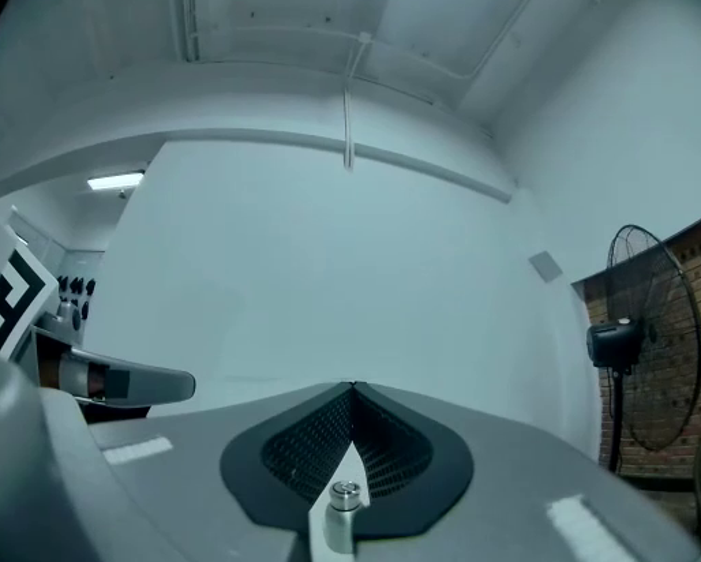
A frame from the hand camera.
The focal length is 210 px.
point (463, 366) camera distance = 74.1 centimeters
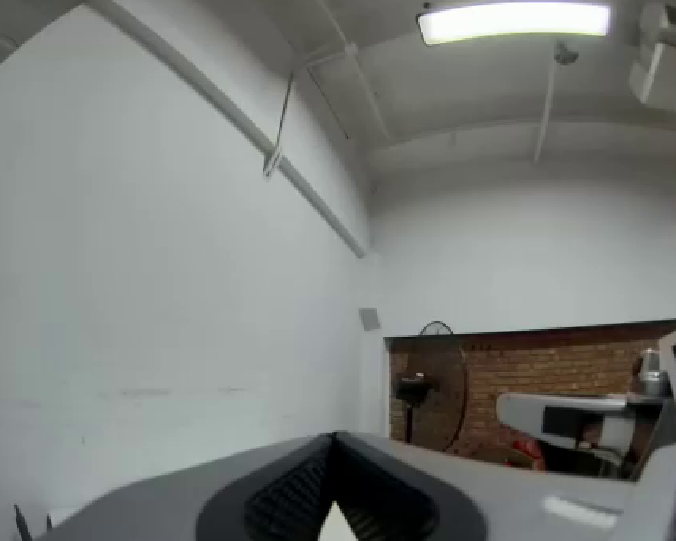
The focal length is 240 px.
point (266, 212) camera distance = 108.6 centimeters
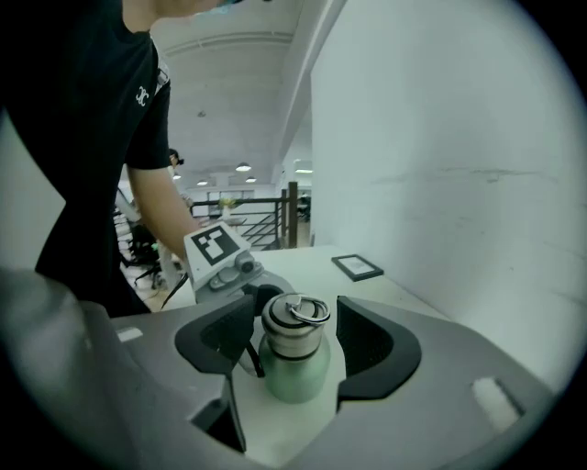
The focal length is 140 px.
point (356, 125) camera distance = 44.1 centimeters
